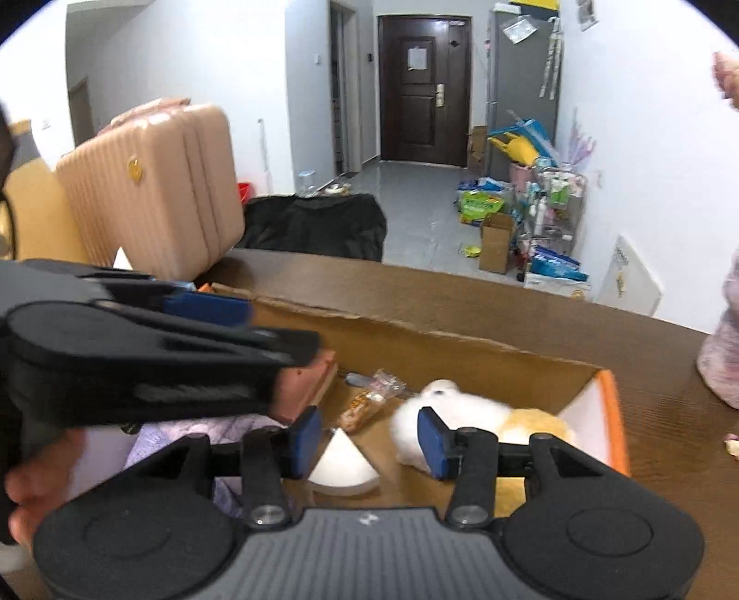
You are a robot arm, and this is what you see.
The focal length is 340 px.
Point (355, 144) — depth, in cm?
342.8 cm.
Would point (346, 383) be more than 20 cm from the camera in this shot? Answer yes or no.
Yes.
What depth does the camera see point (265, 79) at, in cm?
194.9 cm.
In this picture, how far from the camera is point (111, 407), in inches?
2.4 in.
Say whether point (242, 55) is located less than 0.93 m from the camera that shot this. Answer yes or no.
No.
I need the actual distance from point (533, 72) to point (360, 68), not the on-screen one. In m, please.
2.140 m.
